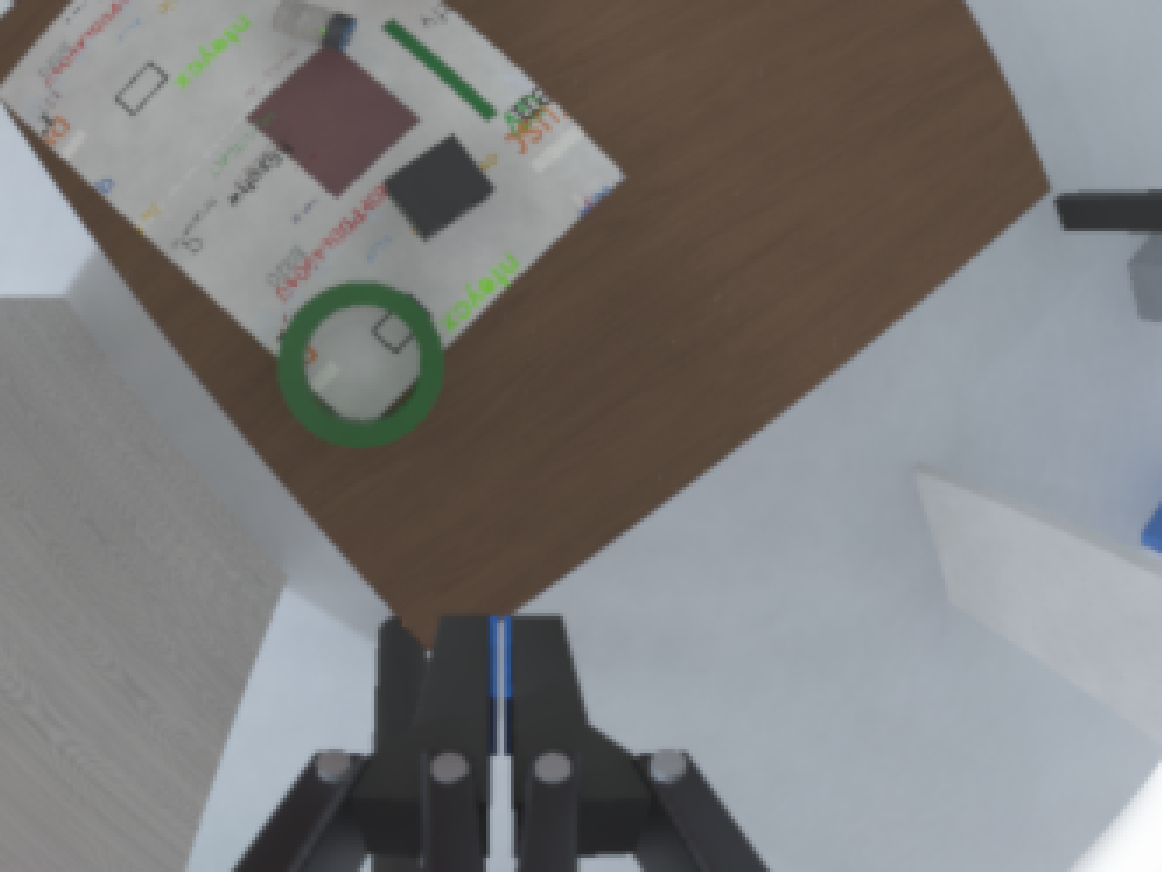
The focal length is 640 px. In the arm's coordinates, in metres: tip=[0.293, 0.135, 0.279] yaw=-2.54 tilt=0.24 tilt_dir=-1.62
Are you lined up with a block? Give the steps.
Block: at (439, 187)
Spot straight below the gripper: (429, 407)
Gap right in the picture ≈ 0.008 m
Gap up in the picture ≈ 0.137 m
Picture right, in the arm's axes = (cos(yaw), sin(yaw)) = (cos(-2.54), sin(-2.54)) = (-0.824, -0.566)
Picture up, in the arm's axes = (-sin(yaw), cos(yaw)) = (0.566, -0.824)
Move = gap right × picture right + gap up × picture up = 0.008 × (-0.824, -0.566) + 0.137 × (0.566, -0.824) = (0.071, -0.117) m
Target = tip + move = (0.293, 0.135) + (0.071, -0.117) = (0.364, 0.018) m
Length of the move = √(0.071² + (-0.117)²) = 0.137 m
Lined up (within 0.02 m)? 0.137 ≥ 0.02, so no
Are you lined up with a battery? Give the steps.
Battery: at (313, 22)
Spot straight below the gripper: (429, 407)
Gap right in the picture ≈ -0.072 m
Gap up in the picture ≈ 0.259 m
Picture right, in the arm's axes = (cos(yaw), sin(yaw)) = (cos(-2.54), sin(-2.54)) = (-0.824, -0.566)
Picture up, in the arm's axes = (-sin(yaw), cos(yaw)) = (0.566, -0.824)
Move = gap right × picture right + gap up × picture up = -0.072 × (-0.824, -0.566) + 0.259 × (0.566, -0.824) = (0.206, -0.173) m
Target = tip + move = (0.293, 0.135) + (0.206, -0.173) = (0.499, -0.038) m
Length of the move = √(0.206² + (-0.173)²) = 0.269 m
Lined up (within 0.02 m)? 0.269 ≥ 0.02, so no
